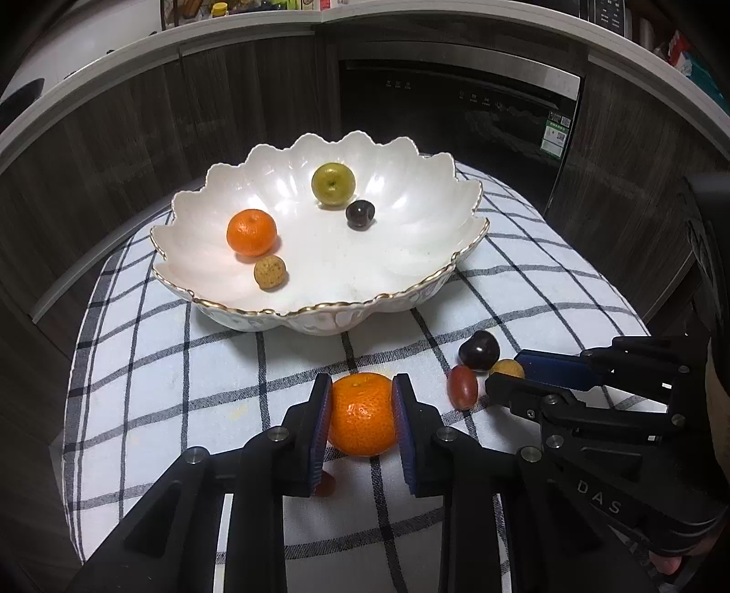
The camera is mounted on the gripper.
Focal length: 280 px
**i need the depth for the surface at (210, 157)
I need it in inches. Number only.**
20.2

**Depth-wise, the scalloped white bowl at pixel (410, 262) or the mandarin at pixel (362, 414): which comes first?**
mandarin

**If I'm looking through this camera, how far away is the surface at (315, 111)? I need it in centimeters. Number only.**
63.3

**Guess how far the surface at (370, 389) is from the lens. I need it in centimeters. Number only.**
12.0

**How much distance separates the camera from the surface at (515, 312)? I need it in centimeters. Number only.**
20.4

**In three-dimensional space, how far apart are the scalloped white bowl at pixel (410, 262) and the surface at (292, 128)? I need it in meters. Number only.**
0.638

